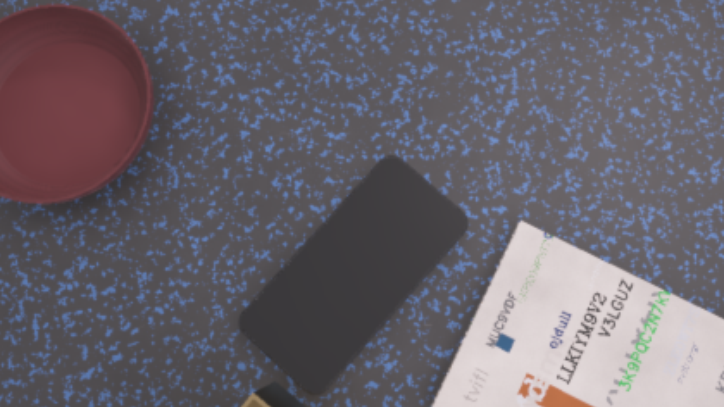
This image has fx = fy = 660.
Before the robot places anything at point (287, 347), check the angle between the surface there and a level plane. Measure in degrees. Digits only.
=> 0
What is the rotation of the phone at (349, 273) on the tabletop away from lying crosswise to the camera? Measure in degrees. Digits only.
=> 48
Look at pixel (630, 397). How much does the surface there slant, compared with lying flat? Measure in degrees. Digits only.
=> 0
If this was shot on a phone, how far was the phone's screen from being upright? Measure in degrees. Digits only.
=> 80
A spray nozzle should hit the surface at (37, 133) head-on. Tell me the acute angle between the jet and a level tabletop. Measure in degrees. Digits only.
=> 90
